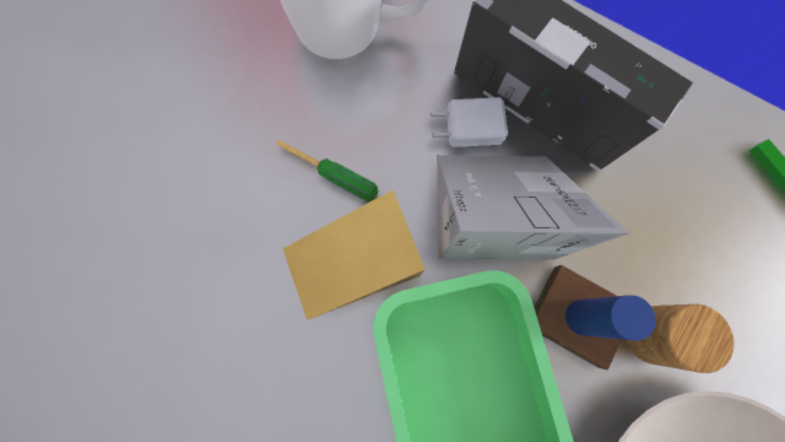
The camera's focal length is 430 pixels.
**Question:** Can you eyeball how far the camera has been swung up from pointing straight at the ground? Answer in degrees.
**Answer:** 13

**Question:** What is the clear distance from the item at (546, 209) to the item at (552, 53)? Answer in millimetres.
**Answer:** 16

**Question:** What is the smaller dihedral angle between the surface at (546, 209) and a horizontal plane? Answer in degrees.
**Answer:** 52

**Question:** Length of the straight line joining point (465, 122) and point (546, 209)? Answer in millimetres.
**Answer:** 117

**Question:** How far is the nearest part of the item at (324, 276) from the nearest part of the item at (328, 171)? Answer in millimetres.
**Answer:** 10

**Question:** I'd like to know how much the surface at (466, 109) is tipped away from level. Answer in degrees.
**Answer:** 0

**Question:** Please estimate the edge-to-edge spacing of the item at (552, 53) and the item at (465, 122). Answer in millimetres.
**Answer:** 5

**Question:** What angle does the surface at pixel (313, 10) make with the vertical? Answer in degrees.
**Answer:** 2

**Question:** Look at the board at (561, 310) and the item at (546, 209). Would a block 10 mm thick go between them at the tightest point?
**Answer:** no

